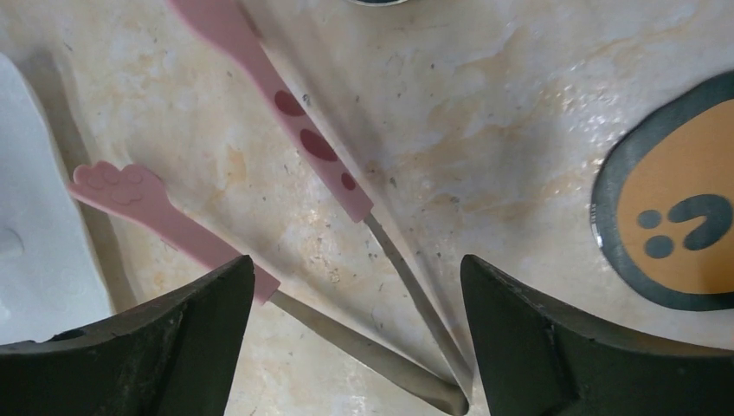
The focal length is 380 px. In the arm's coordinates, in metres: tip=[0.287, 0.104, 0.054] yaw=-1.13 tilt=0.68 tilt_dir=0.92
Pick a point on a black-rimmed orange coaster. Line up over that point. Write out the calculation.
Black-rimmed orange coaster: pixel (664, 186)
Spot straight below the gripper: (387, 231)
Error right in the picture ≈ 0.109 m
Error up in the picture ≈ 0.032 m
Picture right, in the arm's axes = (cos(yaw), sin(yaw)) = (cos(-1.13), sin(-1.13)) = (0.427, -0.904)
Picture up, in the arm's axes = (-sin(yaw), cos(yaw)) = (0.904, 0.427)
Move = error right × picture right + error up × picture up = 0.109 × (0.427, -0.904) + 0.032 × (0.904, 0.427) = (0.075, -0.085) m
New position = tip + move = (0.287, 0.104) + (0.075, -0.085) = (0.362, 0.019) m
Distance to move = √(0.075² + (-0.085)²) = 0.113 m
Lined up to begin with (within 0.02 m)? 0.113 ≥ 0.02, so no
